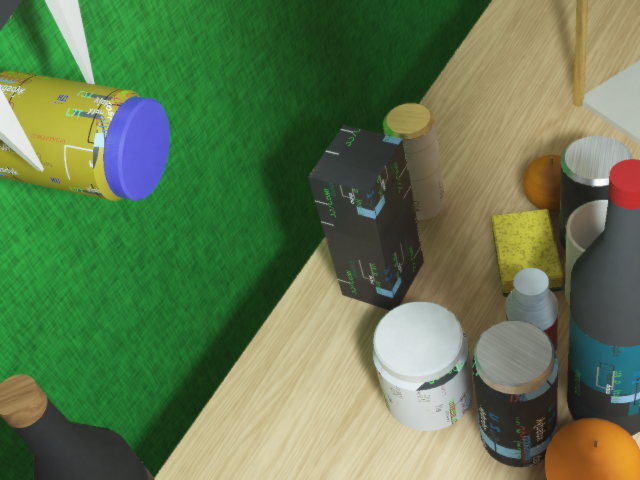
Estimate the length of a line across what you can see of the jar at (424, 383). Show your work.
True size ≈ 12.1 cm
Edge pixels: (413, 302), (431, 430)
Apparent size = √((431 − 413)² + (430 − 302)²) = 129 px
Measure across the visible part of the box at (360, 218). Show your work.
True size ≈ 9.5 cm
Edge pixels: (322, 225), (414, 209)
Apparent size = √((414 − 322)² + (225 − 209)²) = 93 px
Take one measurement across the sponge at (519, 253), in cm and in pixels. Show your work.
True size ≈ 5.9 cm
Edge pixels: (497, 257), (556, 248)
Apparent size = √((556 − 497)² + (257 − 248)²) = 60 px
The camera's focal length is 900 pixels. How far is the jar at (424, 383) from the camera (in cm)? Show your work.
Distance from the camera = focal length × true size ÷ apparent size = 900 × 12.1 ÷ 129 = 84.4 cm
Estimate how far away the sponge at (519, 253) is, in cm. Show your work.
Distance from the camera = focal length × true size ÷ apparent size = 900 × 5.9 ÷ 60 = 88.5 cm
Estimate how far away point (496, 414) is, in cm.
73.9
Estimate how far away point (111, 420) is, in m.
1.175
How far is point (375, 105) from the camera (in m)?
1.552
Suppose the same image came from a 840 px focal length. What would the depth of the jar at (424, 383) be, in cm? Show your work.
Distance from the camera = focal length × true size ÷ apparent size = 840 × 12.1 ÷ 129 = 78.8 cm
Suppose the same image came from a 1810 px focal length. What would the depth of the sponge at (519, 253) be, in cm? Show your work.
Distance from the camera = focal length × true size ÷ apparent size = 1810 × 5.9 ÷ 60 = 178.0 cm
